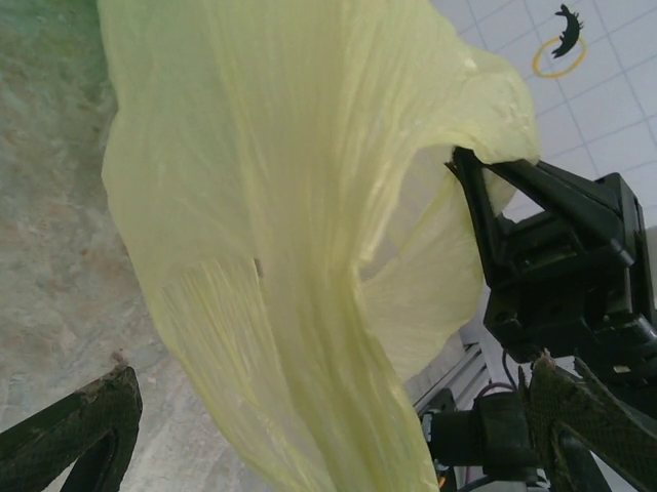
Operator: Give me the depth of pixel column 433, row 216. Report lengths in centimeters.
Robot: around 20.8 cm
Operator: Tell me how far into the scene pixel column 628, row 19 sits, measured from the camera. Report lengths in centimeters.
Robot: around 62.4 cm
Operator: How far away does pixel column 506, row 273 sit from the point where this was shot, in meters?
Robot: around 0.207 m
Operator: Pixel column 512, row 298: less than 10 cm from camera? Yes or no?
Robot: no
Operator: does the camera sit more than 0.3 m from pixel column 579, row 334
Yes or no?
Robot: no
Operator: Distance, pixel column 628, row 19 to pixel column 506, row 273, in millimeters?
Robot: around 674 mm
